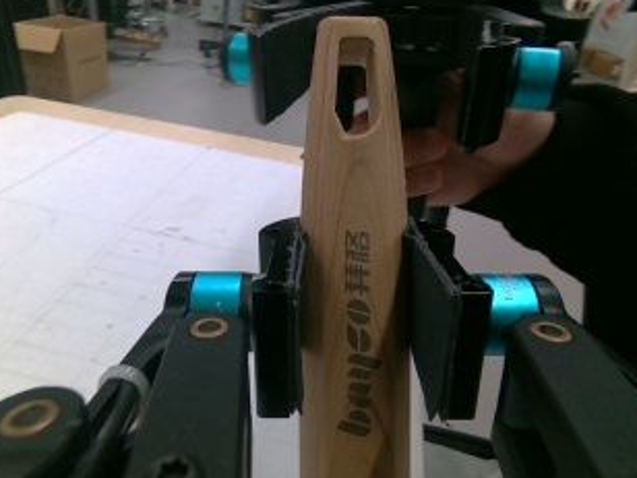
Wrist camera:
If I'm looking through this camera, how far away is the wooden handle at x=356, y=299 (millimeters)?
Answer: 81
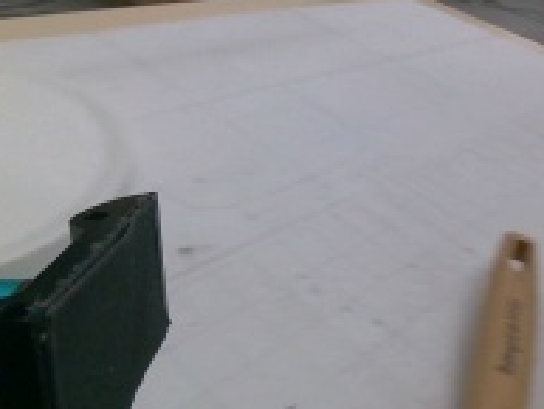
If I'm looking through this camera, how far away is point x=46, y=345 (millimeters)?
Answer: 67
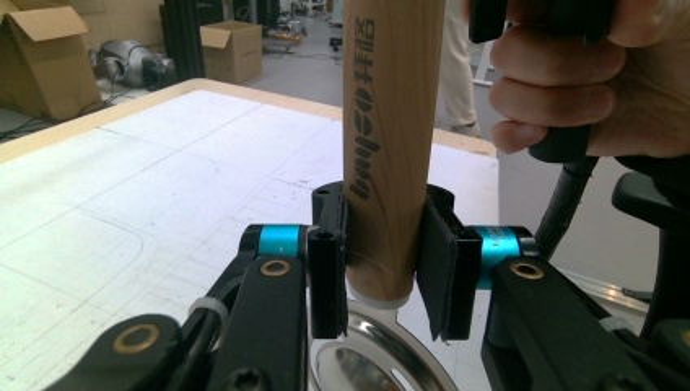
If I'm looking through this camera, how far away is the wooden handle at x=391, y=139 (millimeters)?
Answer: 84
